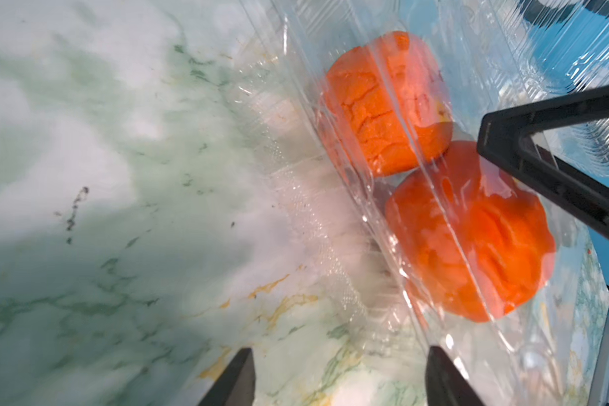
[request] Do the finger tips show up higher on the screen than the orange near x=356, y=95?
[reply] no
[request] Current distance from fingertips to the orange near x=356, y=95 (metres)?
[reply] 0.095 metres
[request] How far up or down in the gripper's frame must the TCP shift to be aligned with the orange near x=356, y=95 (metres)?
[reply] up by 0.052 metres
